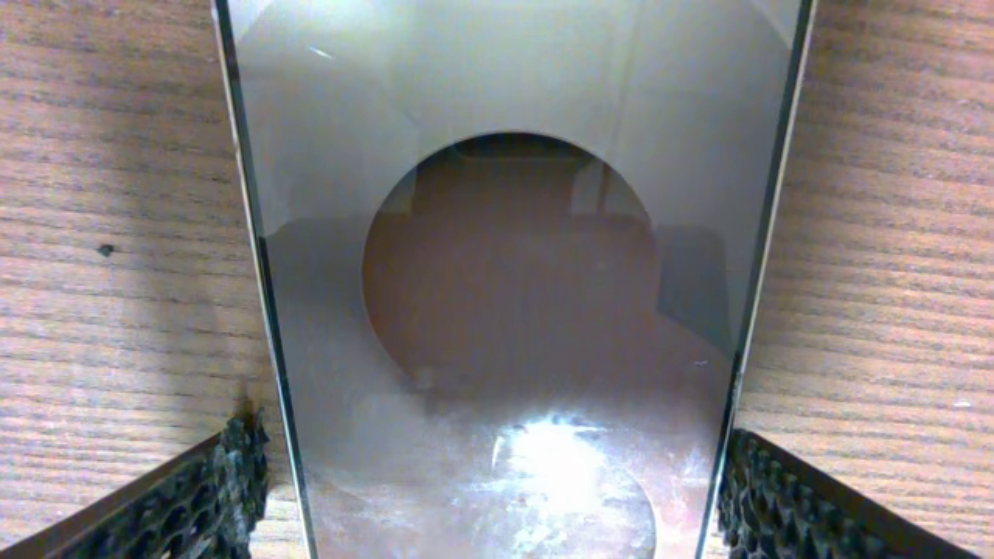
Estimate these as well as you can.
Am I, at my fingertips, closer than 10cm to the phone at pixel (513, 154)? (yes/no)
Yes.
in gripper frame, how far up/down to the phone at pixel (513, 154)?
5.5cm up.
